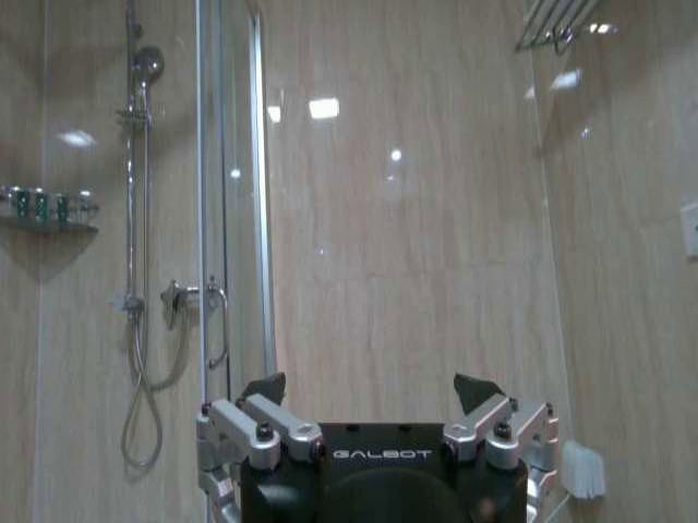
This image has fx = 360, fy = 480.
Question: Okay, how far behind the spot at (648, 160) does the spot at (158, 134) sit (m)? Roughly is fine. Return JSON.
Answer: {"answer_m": 0.5}

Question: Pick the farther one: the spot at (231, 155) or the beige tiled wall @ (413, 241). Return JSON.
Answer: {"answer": "beige tiled wall @ (413, 241)"}

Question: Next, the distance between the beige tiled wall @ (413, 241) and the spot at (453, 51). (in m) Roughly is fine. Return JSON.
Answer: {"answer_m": 0.6}

